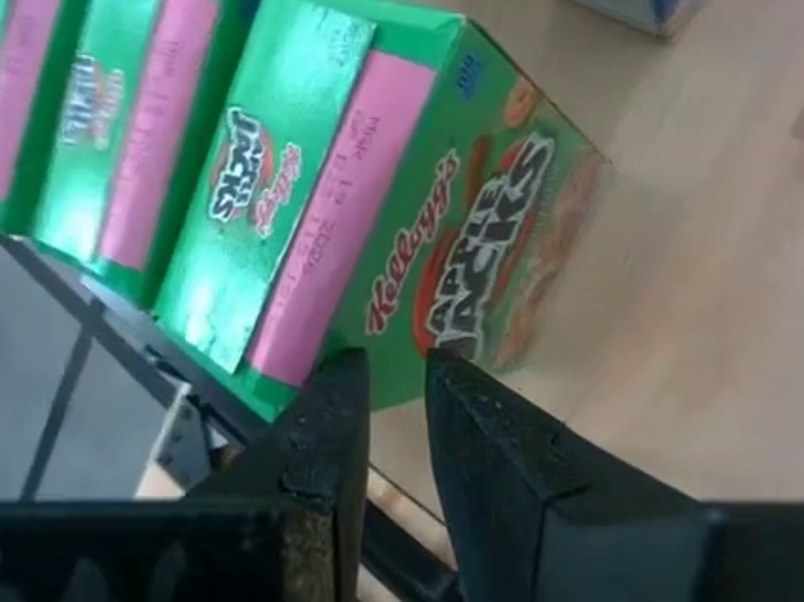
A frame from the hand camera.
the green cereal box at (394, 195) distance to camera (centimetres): 10
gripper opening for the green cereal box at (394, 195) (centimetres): 6
